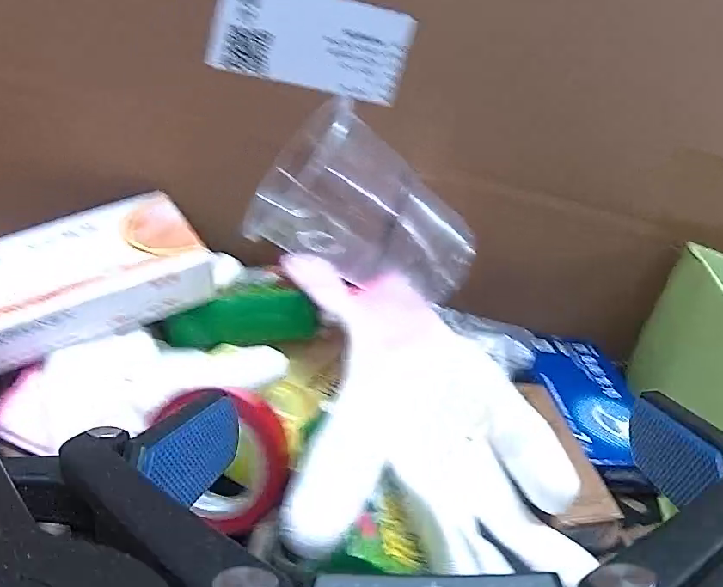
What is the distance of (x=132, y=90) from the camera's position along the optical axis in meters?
0.238

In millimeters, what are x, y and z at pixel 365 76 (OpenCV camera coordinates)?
(0, -88, 249)

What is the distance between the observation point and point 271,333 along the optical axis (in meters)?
0.244

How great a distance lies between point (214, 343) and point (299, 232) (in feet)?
0.179

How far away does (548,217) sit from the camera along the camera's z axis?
0.979 ft

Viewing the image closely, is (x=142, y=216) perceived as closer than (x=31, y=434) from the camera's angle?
No

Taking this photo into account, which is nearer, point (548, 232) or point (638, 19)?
point (638, 19)

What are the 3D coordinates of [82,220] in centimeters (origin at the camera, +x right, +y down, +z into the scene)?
(-11.6, -2.8, 24.6)

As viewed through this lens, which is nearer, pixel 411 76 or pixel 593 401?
pixel 411 76

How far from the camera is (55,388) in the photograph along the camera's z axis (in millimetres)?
198

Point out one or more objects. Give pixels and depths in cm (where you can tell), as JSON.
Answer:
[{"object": "green packet", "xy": [244, 318], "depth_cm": 24.0}, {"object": "clear plastic pack", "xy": [356, 210]}, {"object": "blue pack", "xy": [584, 400], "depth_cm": 29.0}, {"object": "pink cuff", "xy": [394, 316]}, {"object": "red tape roll", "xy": [248, 455]}]

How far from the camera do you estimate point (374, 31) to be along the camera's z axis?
23.9cm

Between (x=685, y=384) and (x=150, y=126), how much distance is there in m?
0.274

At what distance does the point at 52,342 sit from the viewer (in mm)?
207

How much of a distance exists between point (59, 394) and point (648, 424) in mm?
178

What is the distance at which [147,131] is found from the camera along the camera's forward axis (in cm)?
24.9

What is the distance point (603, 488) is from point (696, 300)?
0.119 metres

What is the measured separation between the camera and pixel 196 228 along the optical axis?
0.276 metres
